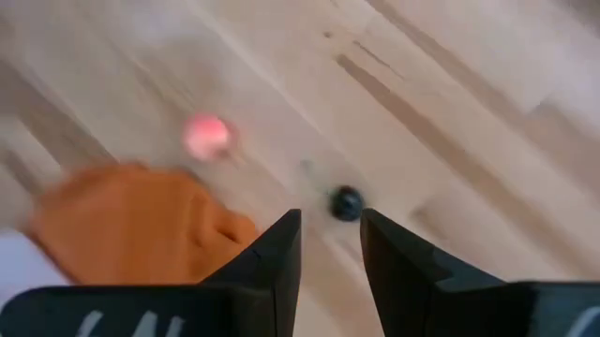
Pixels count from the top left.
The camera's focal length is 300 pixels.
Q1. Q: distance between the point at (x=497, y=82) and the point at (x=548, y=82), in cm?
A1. 2.9 cm

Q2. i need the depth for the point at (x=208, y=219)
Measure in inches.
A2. 8.5 in

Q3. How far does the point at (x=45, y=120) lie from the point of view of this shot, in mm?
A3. 269 mm

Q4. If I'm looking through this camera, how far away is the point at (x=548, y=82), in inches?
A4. 7.4 in

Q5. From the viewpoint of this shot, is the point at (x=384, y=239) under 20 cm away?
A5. yes

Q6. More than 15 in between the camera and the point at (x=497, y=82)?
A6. no

